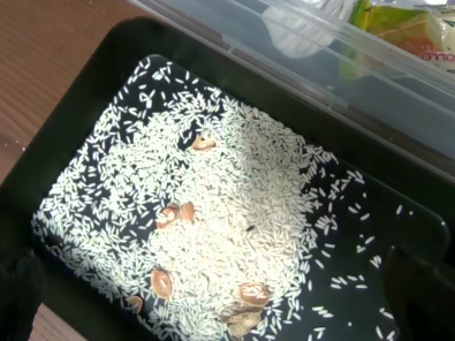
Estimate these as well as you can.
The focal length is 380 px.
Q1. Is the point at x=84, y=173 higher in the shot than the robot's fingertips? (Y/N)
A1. Y.

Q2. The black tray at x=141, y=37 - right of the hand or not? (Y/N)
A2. N

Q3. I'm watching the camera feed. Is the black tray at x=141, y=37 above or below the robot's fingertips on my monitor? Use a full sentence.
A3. The black tray at x=141, y=37 appears above the robot's fingertips in the picture.

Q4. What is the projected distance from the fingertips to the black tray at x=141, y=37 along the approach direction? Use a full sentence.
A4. Depth-wise, along the approach, the black tray at x=141, y=37 lies in front of the fingers by 205mm.

